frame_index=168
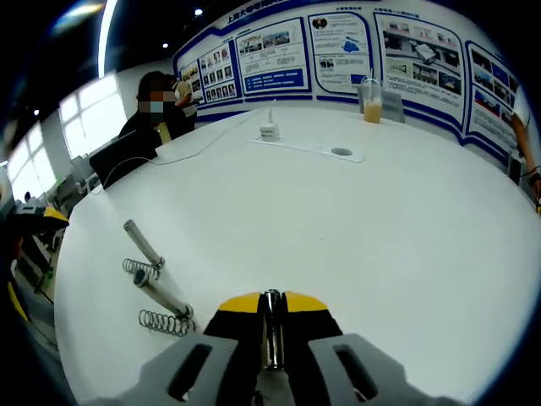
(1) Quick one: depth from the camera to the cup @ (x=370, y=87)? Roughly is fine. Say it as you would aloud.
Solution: Forty-five centimetres.
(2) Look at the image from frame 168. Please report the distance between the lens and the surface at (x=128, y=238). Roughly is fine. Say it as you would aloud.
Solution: Eighteen centimetres.
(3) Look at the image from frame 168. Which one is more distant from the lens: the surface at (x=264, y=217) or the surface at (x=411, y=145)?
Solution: The surface at (x=411, y=145).
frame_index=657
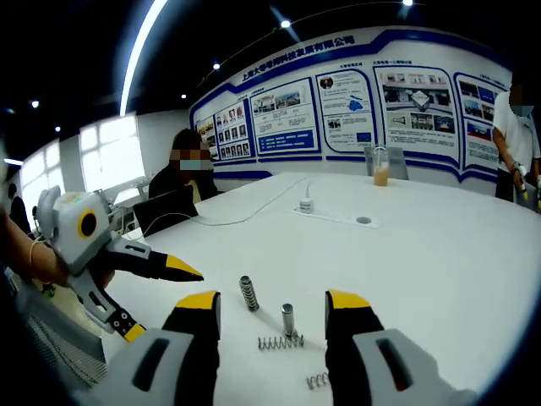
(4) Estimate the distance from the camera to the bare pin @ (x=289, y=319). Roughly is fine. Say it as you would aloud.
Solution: Fifteen centimetres.
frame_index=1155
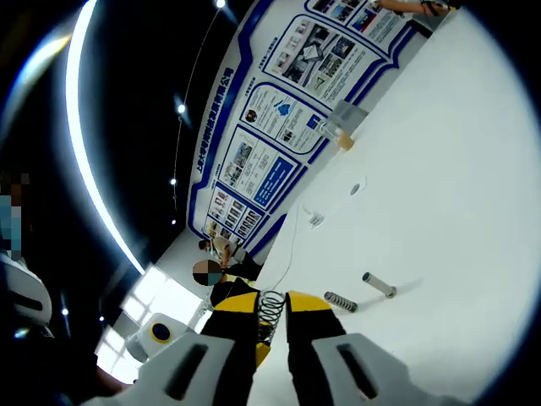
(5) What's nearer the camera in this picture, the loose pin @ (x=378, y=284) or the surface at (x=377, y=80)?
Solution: The loose pin @ (x=378, y=284).
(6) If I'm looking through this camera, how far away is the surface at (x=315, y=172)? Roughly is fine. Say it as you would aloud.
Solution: Two hundred forty centimetres.
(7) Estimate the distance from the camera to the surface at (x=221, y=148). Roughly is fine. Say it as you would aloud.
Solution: Two hundred sixty-four centimetres.
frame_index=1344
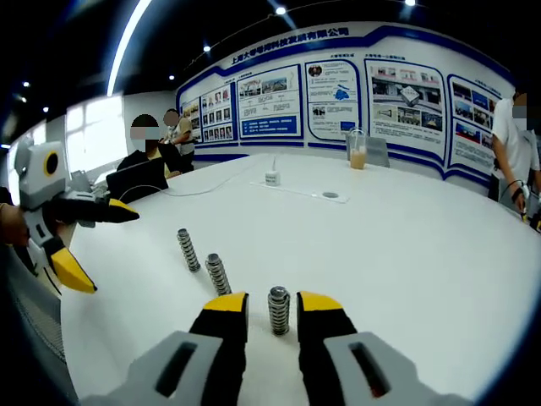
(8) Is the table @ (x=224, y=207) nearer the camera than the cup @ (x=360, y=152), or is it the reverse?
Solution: The table.
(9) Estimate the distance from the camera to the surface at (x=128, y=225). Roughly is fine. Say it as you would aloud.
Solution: Thirty-two centimetres.
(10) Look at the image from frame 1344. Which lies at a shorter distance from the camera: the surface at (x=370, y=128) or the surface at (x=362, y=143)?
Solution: The surface at (x=362, y=143).
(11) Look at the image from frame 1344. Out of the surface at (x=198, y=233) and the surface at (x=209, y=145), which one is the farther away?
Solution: The surface at (x=209, y=145).
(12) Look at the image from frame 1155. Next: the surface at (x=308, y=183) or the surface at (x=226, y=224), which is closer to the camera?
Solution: The surface at (x=308, y=183).
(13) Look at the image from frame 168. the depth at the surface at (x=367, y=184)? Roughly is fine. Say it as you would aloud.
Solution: Twenty-two centimetres.
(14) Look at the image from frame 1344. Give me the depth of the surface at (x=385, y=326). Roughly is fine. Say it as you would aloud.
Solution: Twelve centimetres.
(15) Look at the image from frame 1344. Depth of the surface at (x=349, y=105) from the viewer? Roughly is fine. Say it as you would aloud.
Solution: One hundred sixty-five centimetres.
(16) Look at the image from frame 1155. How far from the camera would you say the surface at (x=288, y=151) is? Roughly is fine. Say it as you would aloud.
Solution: Two hundred thirty-three centimetres.
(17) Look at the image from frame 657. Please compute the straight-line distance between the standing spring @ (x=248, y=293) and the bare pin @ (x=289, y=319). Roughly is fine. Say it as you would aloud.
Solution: Seven centimetres.
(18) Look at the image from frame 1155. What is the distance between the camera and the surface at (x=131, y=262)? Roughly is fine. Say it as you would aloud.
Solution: Two hundred seventy centimetres.
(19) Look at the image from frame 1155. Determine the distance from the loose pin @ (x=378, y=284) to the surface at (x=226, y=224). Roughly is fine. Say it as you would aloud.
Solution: Three hundred ninety-three centimetres.
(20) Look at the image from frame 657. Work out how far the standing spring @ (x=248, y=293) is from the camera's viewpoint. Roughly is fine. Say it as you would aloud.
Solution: Twenty centimetres.
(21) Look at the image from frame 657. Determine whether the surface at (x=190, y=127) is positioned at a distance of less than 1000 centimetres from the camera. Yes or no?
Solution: Yes.
